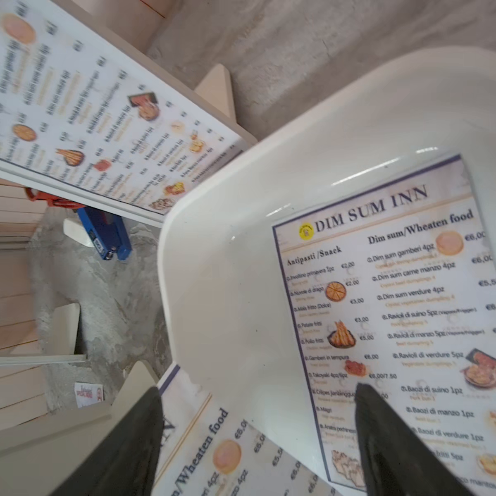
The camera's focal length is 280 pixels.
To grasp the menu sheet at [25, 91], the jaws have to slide left.
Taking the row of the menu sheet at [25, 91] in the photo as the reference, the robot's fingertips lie below it.
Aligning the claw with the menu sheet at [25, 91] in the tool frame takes 15 centimetres left and 9 centimetres up.
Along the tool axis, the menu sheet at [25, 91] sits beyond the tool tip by 13 centimetres.
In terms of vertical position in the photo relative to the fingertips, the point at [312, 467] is further down.
